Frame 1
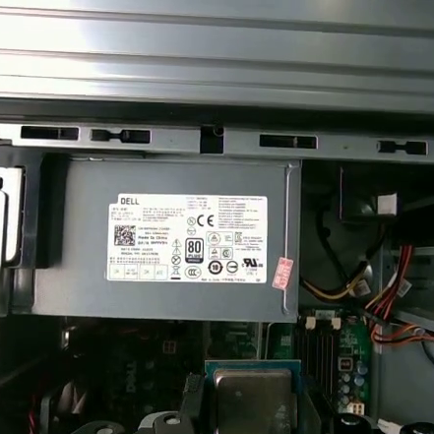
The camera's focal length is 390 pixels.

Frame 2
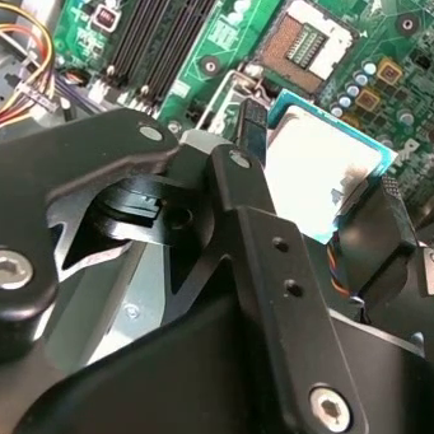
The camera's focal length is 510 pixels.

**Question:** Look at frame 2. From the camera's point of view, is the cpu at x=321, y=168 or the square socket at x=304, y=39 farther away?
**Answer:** The square socket

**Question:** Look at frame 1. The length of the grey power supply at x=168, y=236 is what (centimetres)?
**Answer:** 11.4 cm

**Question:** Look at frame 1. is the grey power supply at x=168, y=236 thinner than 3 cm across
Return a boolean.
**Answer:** False

